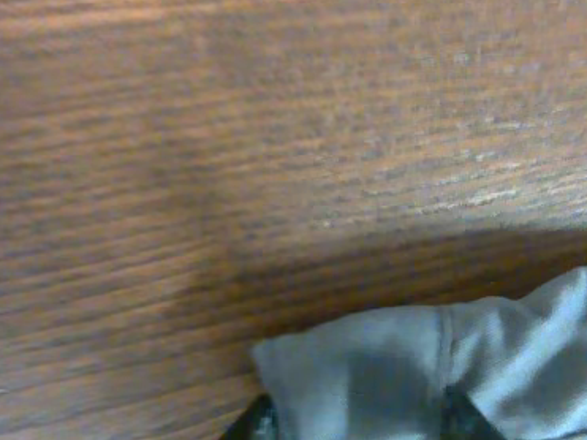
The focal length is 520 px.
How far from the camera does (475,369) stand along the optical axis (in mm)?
106

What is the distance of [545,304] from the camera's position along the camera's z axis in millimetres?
111

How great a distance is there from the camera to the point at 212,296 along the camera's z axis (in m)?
0.108

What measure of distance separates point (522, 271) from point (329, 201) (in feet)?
0.169

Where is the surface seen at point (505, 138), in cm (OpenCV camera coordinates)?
(5.0, -1.9, 11.6)

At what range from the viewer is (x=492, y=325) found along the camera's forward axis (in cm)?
10.7

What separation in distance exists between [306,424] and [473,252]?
0.179 ft

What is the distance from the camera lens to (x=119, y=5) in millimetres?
102

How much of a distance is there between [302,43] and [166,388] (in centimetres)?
7.6

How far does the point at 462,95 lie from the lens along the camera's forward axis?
11.4 cm

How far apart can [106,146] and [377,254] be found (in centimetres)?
5.8

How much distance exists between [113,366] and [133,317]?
0.41 inches

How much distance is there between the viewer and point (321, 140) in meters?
0.110

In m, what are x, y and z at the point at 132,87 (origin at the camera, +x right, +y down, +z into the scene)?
(-0.030, -0.025, 0.103)

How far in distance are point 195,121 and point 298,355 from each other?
1.98 inches

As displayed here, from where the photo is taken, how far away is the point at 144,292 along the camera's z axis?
105 millimetres

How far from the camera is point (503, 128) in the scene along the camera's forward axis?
11.6 centimetres

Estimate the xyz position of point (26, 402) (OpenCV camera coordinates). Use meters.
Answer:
(-0.050, 0.035, 0.103)
